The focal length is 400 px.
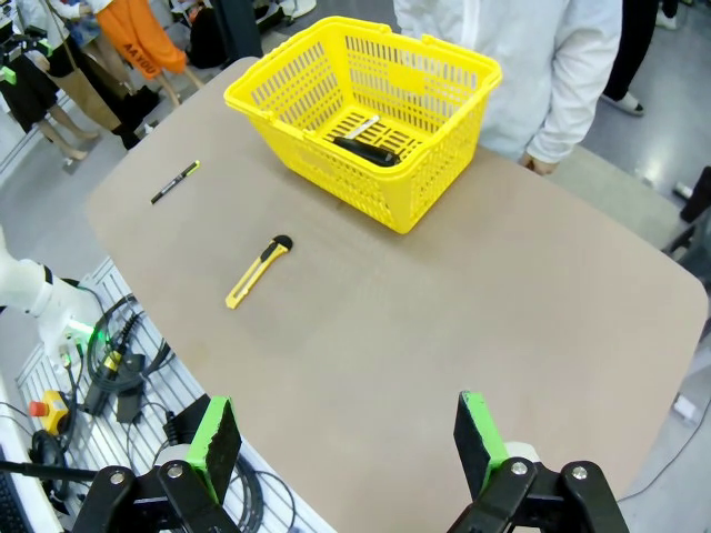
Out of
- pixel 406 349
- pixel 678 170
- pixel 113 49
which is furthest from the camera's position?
pixel 113 49

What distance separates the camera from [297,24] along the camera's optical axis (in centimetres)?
263.0

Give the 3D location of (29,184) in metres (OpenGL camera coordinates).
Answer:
(-2.945, 0.824, -2.728)

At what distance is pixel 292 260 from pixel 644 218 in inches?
66.58

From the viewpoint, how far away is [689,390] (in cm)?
110.1

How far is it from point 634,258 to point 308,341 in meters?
0.501

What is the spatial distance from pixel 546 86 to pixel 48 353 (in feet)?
3.930

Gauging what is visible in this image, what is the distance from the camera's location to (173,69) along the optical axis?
2.240 meters

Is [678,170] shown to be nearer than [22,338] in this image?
Yes

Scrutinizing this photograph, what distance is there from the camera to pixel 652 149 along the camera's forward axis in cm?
164.7

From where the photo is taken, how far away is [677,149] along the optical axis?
1.616 meters

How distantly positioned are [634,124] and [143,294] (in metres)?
2.357

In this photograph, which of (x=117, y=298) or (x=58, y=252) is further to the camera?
(x=58, y=252)

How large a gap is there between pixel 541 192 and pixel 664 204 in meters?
1.517

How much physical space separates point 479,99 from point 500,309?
0.274 metres

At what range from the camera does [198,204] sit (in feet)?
2.383

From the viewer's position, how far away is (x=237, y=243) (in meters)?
0.661

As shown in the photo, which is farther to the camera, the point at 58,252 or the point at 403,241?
the point at 58,252

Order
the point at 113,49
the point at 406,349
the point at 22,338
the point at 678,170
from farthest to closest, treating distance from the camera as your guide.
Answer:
1. the point at 113,49
2. the point at 22,338
3. the point at 678,170
4. the point at 406,349

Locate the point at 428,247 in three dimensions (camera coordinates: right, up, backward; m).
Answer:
(0.106, 0.042, -0.584)

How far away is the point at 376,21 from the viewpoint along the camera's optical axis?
2465 millimetres

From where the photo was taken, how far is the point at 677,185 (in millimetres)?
1504

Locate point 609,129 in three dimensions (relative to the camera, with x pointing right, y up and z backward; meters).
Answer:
(1.346, 0.778, -1.747)
